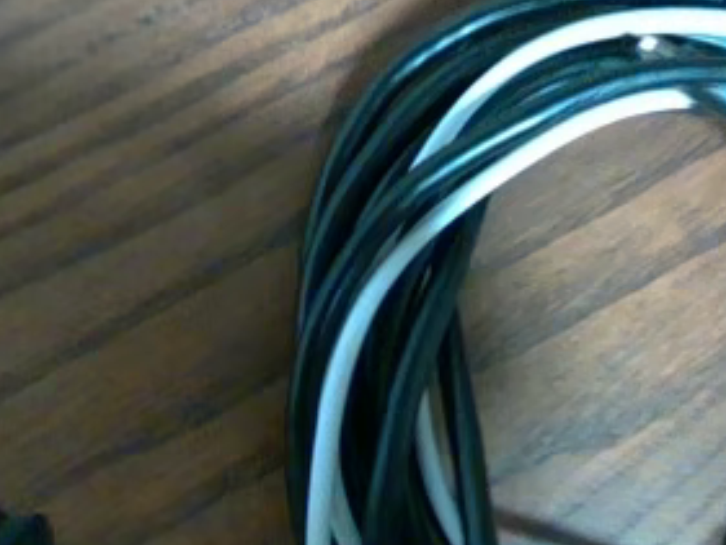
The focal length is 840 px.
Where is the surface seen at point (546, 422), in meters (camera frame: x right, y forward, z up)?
(0.030, 0.135, -0.024)

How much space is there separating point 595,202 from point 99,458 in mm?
88

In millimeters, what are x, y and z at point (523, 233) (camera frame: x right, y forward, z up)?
(27, 138, 6)

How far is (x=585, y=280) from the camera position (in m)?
0.139

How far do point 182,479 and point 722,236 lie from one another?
0.099m

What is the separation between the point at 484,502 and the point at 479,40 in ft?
0.230

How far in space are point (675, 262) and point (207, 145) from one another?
0.264 feet

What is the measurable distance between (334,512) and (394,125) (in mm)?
56

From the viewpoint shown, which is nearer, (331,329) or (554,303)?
(331,329)

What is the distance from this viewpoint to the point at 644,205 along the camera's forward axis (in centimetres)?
14.3

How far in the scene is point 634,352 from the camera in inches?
5.48

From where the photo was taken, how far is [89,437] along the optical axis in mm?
122

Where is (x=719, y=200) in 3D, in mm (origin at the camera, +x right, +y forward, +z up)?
(63, 146, 13)

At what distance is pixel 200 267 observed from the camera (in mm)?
128

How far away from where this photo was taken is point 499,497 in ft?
0.433

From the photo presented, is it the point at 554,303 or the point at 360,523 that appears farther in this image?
the point at 554,303

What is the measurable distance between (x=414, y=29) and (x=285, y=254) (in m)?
0.044

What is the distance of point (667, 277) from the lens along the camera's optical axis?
0.466 ft

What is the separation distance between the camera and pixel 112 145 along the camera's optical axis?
127 millimetres

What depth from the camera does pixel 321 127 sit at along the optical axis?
134mm
